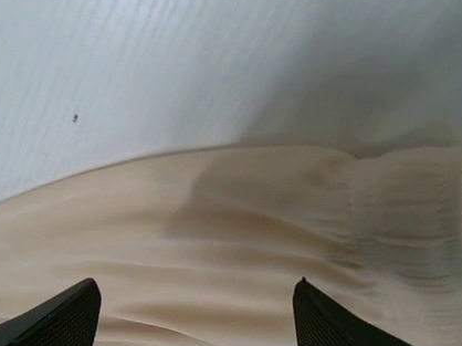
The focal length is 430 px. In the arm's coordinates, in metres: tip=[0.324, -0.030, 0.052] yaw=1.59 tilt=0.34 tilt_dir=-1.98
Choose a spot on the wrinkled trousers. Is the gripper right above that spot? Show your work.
Wrinkled trousers: pixel (224, 221)
Spot straight below the gripper: (230, 213)
Error right in the picture ≈ -0.002 m
Error up in the picture ≈ -0.005 m
Picture right, in the arm's axes = (cos(yaw), sin(yaw)) = (cos(1.59), sin(1.59)) = (-0.019, 1.000)
Picture up, in the arm's axes = (-sin(yaw), cos(yaw)) = (-1.000, -0.019)
Move = error right × picture right + error up × picture up = -0.002 × (-0.019, 1.000) + (-0.005) × (-1.000, -0.019) = (0.005, -0.002) m
Goal = tip + move = (0.324, -0.030) + (0.005, -0.002) = (0.329, -0.032) m
Length of the move = √(0.005² + (-0.002)²) = 0.005 m
Lined up (within 0.02 m)? 0.005 < 0.02, so yes
